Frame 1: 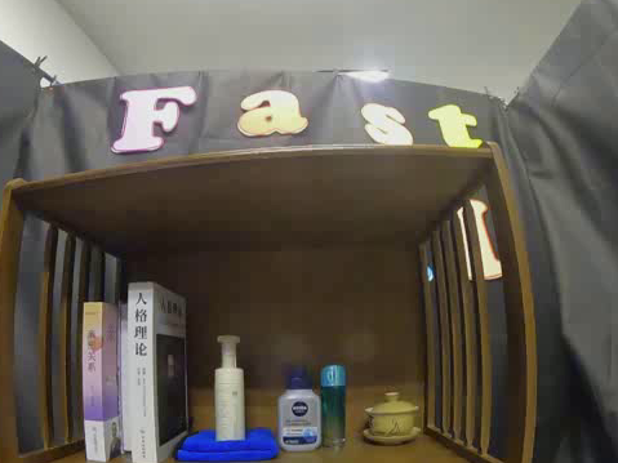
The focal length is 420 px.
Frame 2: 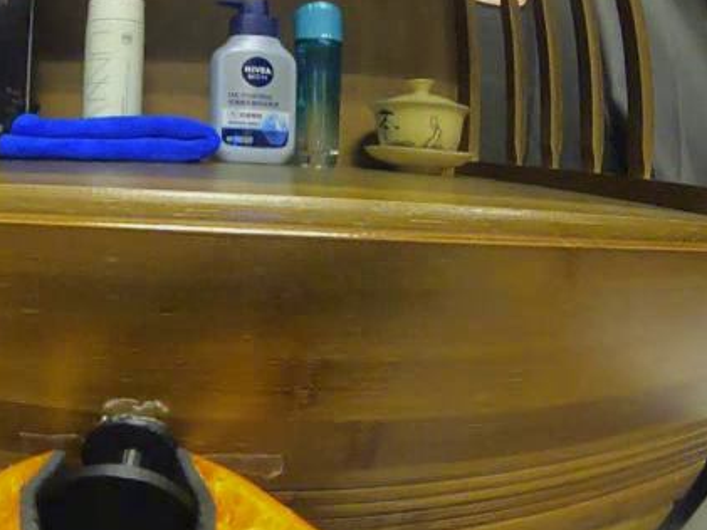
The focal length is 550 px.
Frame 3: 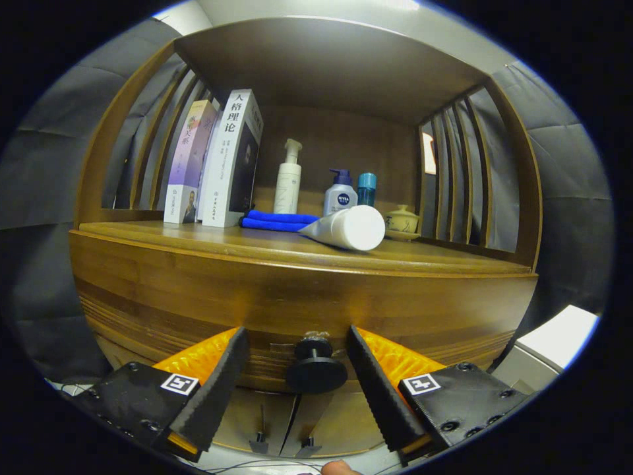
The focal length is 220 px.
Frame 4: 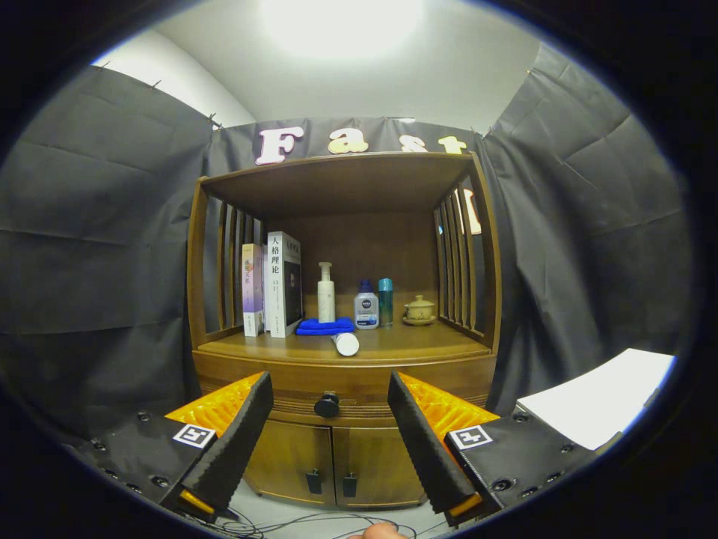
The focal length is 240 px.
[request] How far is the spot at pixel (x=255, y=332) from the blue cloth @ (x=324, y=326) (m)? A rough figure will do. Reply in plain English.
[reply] It's about 0.2 meters.
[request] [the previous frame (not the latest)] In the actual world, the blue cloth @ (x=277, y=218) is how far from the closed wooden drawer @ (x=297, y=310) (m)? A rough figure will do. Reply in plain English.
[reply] Approximately 0.3 meters.
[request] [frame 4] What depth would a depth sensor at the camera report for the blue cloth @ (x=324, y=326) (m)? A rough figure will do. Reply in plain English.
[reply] Somewhere near 0.6 meters.
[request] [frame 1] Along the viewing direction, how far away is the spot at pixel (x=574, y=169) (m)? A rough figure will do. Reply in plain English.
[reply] 1.3 meters from the camera.
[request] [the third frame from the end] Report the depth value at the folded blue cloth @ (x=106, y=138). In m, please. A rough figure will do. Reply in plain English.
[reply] It's about 0.3 meters away.
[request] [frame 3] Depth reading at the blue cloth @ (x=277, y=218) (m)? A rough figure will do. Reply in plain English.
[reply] Depth: 0.4 meters.
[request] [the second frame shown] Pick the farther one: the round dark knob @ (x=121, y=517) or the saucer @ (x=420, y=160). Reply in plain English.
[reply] The saucer lies farther out.
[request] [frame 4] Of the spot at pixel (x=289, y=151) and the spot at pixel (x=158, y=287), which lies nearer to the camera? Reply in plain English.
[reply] The spot at pixel (x=158, y=287) sits closer.
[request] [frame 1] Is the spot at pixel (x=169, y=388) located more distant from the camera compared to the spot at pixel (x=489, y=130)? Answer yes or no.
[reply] No
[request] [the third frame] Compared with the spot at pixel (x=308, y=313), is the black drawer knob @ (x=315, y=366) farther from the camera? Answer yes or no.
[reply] No
